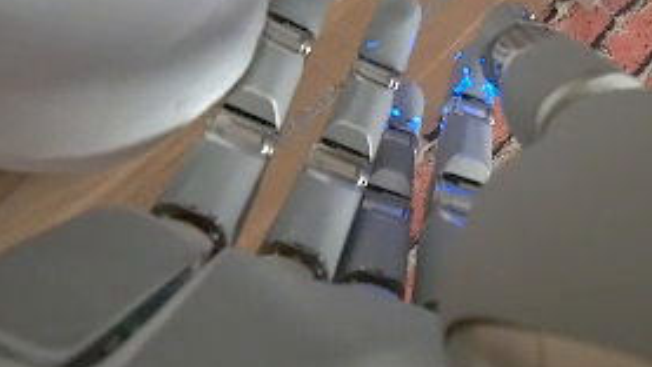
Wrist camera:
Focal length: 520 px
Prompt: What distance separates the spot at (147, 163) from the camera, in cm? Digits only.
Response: 21.9

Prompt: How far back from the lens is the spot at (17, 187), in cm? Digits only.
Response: 17.7

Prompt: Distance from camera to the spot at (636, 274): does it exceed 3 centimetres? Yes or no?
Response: yes

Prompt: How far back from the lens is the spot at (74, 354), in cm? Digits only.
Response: 6.2

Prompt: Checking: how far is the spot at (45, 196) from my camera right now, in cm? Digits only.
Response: 19.0

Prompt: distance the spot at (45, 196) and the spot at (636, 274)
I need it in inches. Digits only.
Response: 7.3

